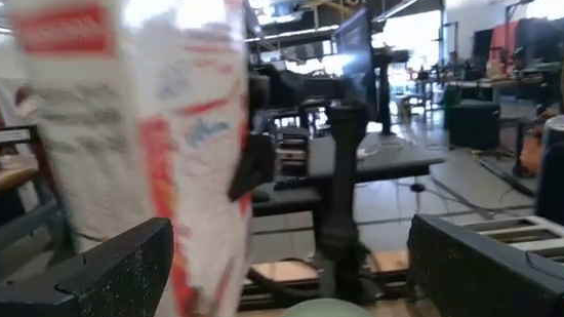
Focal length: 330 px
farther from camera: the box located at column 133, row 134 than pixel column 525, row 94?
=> Nope.
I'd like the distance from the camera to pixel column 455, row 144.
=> Its depth is about 4853 millimetres.
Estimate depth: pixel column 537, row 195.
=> About 1476 millimetres from the camera.
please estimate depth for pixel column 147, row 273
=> Roughly 86 millimetres.
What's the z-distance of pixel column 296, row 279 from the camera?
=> Depth: 778 millimetres.
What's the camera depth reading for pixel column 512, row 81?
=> Looks like 4480 millimetres.
